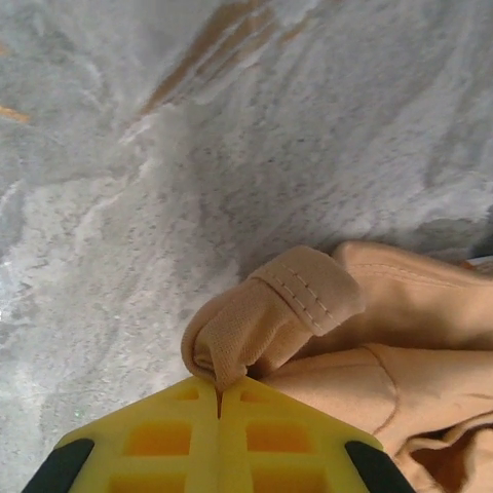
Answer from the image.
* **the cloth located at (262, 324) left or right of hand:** right
